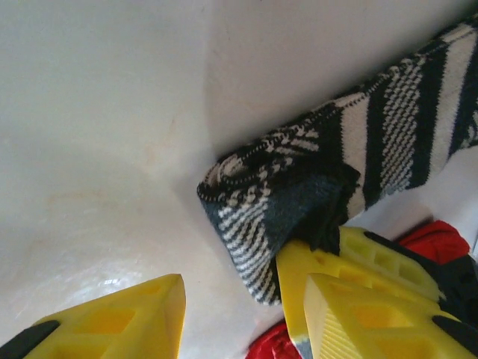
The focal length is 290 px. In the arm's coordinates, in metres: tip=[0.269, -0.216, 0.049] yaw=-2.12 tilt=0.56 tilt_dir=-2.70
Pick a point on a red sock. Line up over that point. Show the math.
Red sock: pixel (433, 239)
Going straight down, the gripper lands at: (220, 246)
Gap right in the picture ≈ 0.176 m
Gap up in the picture ≈ -0.106 m (measured parallel to the ground, though from here the point appears above the landing spot)
Picture right, in the arm's axes = (cos(yaw), sin(yaw)) = (cos(-2.12), sin(-2.12)) = (-0.522, -0.853)
Picture up, in the arm's axes = (-sin(yaw), cos(yaw)) = (0.853, -0.522)
Move = gap right × picture right + gap up × picture up = 0.176 × (-0.522, -0.853) + (-0.106) × (0.853, -0.522) = (-0.182, -0.095) m
New position = tip + move = (0.269, -0.216) + (-0.182, -0.095) = (0.087, -0.311) m
Length of the move = √((-0.182)² + (-0.095)²) = 0.205 m
Lined up before the move (within 0.02 m)? 0.205 ≥ 0.02, so no
